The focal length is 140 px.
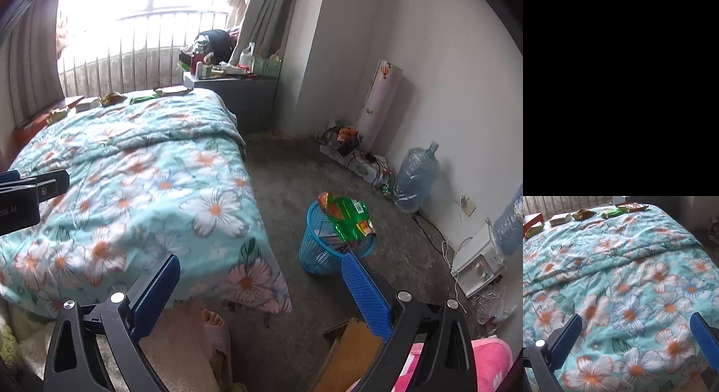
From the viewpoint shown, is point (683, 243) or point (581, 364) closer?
point (581, 364)

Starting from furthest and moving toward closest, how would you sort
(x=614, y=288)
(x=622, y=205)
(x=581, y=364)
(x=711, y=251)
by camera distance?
(x=711, y=251) > (x=622, y=205) > (x=614, y=288) > (x=581, y=364)

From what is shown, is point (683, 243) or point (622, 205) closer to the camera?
point (683, 243)

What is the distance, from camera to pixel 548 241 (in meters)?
0.344

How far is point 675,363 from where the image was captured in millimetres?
159

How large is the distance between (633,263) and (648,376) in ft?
0.692

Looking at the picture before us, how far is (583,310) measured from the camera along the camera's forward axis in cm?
22.2

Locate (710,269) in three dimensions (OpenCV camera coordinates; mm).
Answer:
(198, -50, 249)

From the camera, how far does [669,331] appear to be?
0.613ft

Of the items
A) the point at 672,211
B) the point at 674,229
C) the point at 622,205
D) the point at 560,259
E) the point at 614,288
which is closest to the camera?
the point at 614,288

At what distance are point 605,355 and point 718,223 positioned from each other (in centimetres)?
149.3

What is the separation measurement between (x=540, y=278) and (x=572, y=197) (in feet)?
7.254

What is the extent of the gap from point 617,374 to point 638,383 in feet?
0.102

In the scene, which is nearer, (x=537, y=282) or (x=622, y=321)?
(x=622, y=321)

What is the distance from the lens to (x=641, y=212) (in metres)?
0.403

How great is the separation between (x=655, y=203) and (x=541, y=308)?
3.953 feet

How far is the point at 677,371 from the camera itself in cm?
15.9

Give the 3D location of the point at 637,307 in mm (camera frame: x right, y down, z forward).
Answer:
(26, 22, 218)

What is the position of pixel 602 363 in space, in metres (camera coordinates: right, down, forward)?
(-0.028, 0.095, 0.168)

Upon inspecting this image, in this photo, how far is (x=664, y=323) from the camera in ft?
0.642

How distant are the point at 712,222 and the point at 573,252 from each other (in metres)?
1.597

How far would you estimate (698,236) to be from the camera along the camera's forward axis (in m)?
1.158

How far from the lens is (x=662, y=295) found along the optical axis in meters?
0.225
